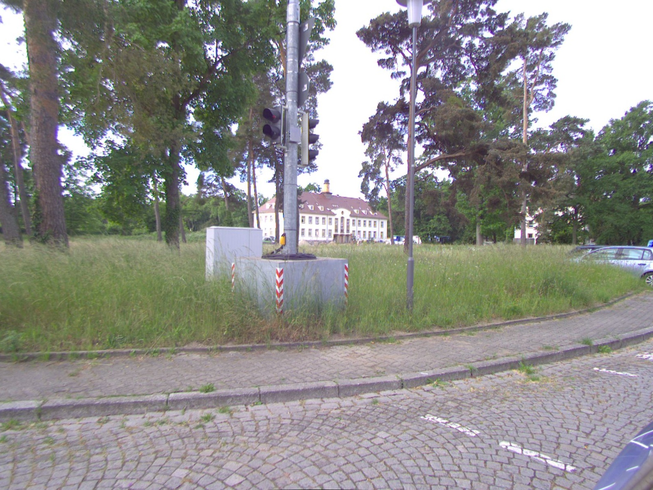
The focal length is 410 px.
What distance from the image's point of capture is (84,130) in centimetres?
770

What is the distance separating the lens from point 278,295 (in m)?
5.78

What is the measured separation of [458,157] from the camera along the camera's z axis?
793 inches

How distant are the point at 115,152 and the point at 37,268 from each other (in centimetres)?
1041

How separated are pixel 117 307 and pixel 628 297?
1196 cm

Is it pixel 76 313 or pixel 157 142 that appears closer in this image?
pixel 76 313

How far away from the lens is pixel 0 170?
41.4 ft

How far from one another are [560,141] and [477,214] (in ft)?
48.2

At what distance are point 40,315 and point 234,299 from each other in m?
2.51

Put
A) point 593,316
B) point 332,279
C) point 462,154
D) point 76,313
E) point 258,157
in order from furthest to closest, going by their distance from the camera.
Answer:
1. point 258,157
2. point 462,154
3. point 593,316
4. point 332,279
5. point 76,313

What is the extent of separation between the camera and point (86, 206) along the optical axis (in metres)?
17.1

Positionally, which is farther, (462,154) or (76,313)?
(462,154)

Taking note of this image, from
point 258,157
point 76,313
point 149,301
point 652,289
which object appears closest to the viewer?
point 76,313

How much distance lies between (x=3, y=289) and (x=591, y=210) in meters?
76.5

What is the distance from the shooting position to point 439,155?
20.0m

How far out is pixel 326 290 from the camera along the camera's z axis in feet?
20.8

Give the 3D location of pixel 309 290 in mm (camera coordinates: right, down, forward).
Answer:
(-250, 632, 5859)

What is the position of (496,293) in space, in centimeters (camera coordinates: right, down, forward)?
(336, 92, 812)

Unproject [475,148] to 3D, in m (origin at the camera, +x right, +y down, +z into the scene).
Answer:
(6.82, -4.25, 18.67)

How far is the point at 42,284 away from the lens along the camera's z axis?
569 cm

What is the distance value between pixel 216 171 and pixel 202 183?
38.4m

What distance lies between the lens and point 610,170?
79.0 m

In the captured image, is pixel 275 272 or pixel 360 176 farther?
pixel 360 176
